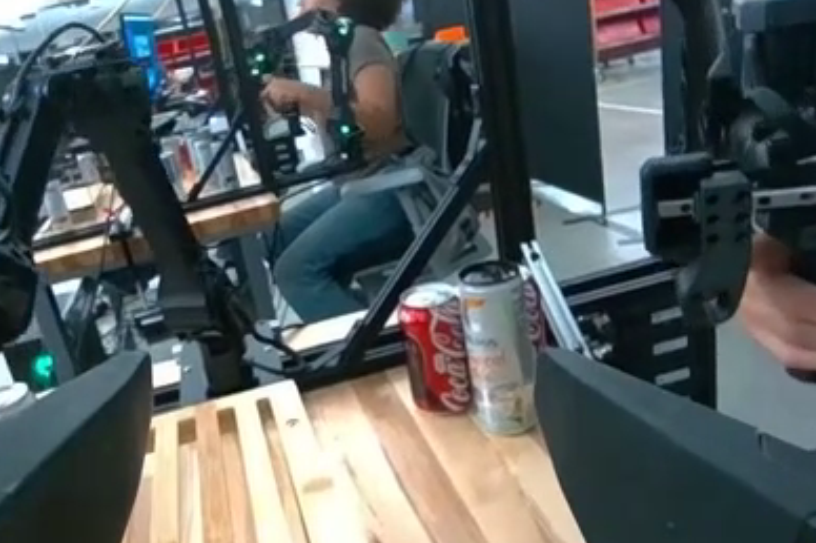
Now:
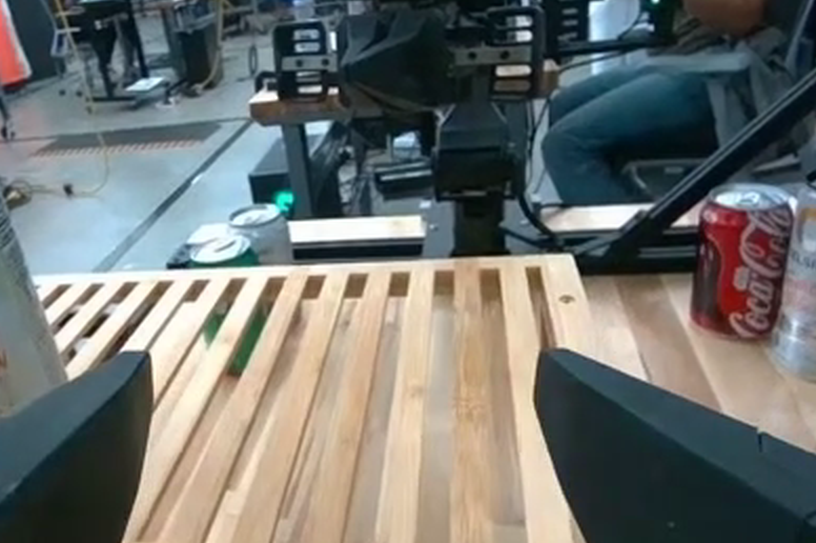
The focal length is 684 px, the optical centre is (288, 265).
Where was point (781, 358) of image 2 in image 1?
[484, 422]
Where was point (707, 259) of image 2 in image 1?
[412, 352]
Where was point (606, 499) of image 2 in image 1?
on the gripper
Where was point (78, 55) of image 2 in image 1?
out of view
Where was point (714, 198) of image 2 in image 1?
[404, 301]
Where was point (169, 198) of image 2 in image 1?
out of view
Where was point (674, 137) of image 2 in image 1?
[383, 245]
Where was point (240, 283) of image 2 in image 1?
out of view
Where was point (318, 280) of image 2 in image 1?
hidden
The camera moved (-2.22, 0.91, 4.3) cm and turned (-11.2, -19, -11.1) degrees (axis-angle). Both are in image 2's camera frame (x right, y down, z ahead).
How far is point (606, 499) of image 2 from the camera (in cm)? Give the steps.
In image 1: it moves with the camera, so can't triangulate
Depth by eye ≈ 8.7 cm
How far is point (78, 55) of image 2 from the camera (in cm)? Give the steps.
In image 1: out of view, so can't triangulate
Depth by eye ≈ 558.9 cm
